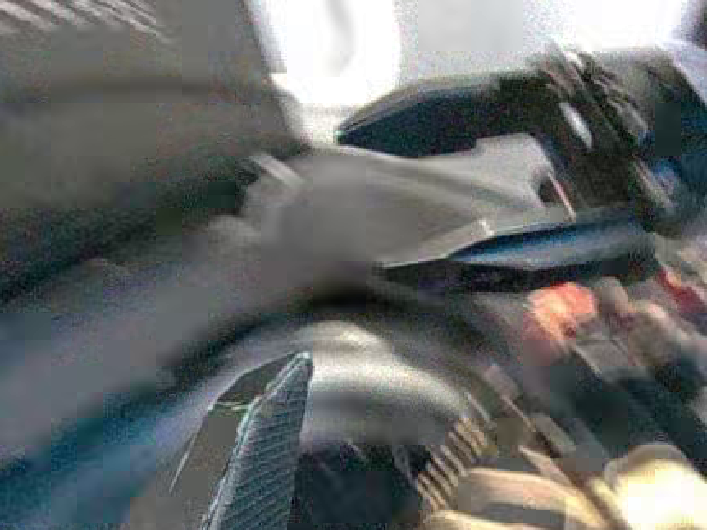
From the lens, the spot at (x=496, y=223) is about 0.180 meters away.
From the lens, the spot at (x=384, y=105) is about 0.223 meters away.
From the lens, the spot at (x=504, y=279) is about 0.189 meters away.
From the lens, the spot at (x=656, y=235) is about 0.189 meters away.
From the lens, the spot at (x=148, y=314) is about 0.426 meters away.
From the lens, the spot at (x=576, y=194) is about 0.194 meters away.
